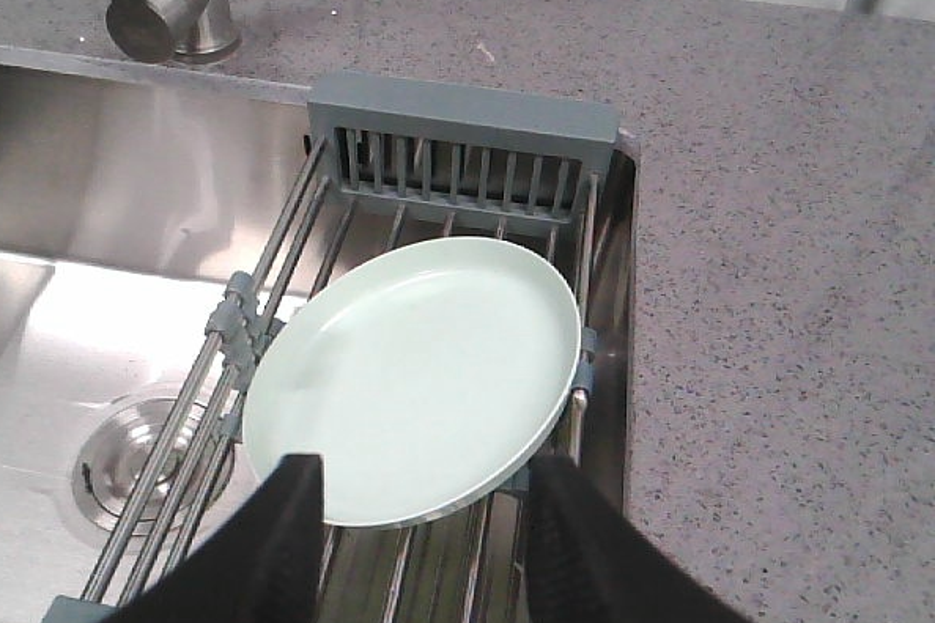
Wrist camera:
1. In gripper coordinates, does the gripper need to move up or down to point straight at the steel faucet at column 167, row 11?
up
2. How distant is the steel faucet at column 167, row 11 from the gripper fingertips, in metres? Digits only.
0.393
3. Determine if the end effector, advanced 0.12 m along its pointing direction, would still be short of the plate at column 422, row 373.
Yes.
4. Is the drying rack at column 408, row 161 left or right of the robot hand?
left
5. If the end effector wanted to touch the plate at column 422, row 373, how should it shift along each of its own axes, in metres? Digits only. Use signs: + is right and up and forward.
-0.002, -0.096, 0.245
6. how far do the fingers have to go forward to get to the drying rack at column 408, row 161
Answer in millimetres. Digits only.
379
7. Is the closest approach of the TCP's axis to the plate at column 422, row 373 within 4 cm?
No.
